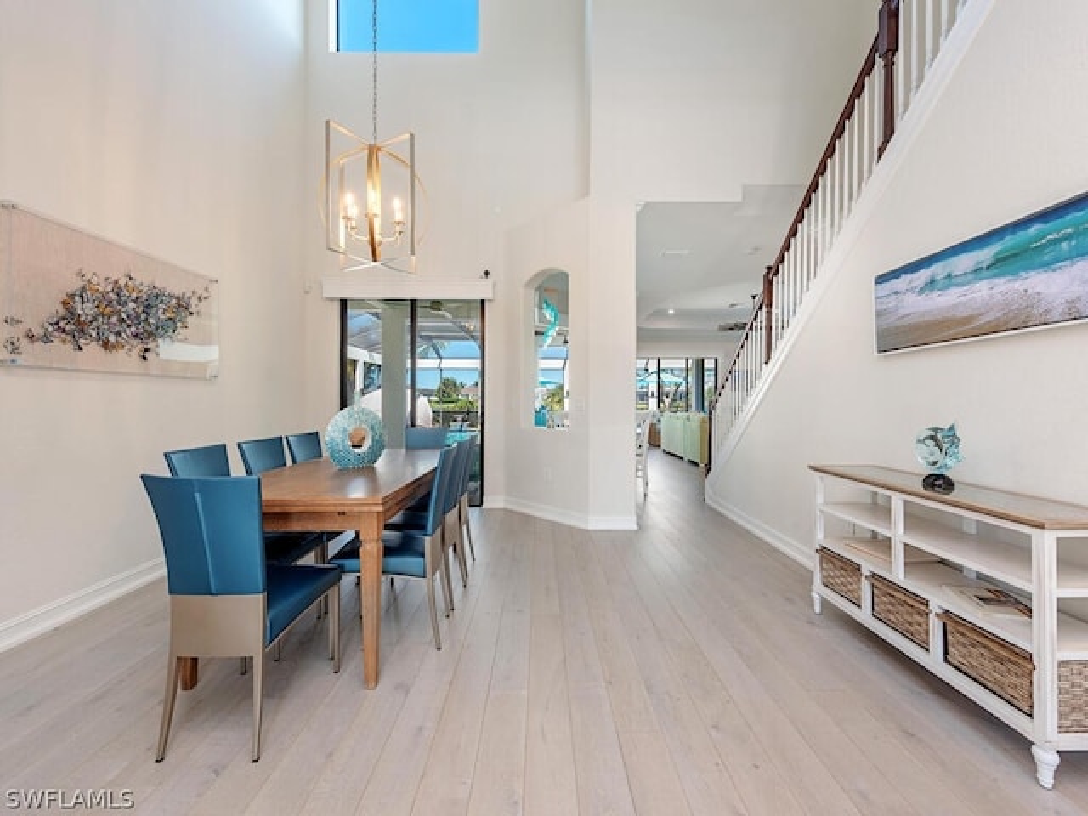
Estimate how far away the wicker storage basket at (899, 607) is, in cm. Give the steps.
Opposite edges: (871, 574), (928, 650)
Physical size ≈ 39.9 cm
Apparent size = sqrt((928 - 871)^2 + (650 - 574)^2) = 95 px
Focal length ≈ 510 px
Distance from the camera = focal length * physical size / apparent size = 510 * 39.9 / 95 = 214.2 cm
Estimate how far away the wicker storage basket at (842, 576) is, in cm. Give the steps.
Opposite edges: (821, 547), (860, 607)
Physical size ≈ 36.5 cm
Apparent size = sqrt((860 - 821)^2 + (607 - 547)^2) = 72 px
Distance from the camera = focal length * physical size / apparent size = 510 * 36.5 / 72 = 258.5 cm
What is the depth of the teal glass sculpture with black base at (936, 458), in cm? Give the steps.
Opposite edges: (936, 426), (946, 494)
Physical size ≈ 29.1 cm
Apparent size = sqrt((946 - 936)^2 + (494 - 426)^2) = 69 px
Distance from the camera = focal length * physical size / apparent size = 510 * 29.1 / 69 = 215.1 cm
